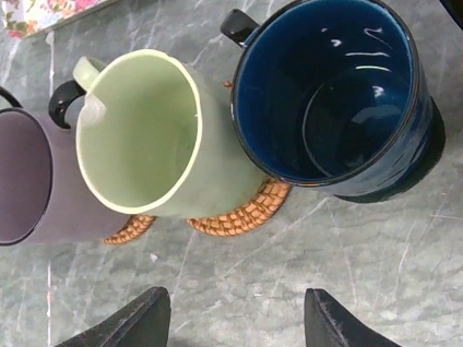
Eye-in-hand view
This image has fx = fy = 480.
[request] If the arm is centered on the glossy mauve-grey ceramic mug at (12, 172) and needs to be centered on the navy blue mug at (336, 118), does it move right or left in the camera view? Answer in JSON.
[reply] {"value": "right"}
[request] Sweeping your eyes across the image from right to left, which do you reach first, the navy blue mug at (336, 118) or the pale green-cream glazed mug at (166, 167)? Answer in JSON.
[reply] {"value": "the navy blue mug"}
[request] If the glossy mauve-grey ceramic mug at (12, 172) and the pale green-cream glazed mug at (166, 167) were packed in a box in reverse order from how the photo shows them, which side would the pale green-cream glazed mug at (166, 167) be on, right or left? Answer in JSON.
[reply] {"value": "left"}
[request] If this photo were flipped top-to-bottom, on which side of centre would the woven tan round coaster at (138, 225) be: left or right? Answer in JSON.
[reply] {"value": "left"}
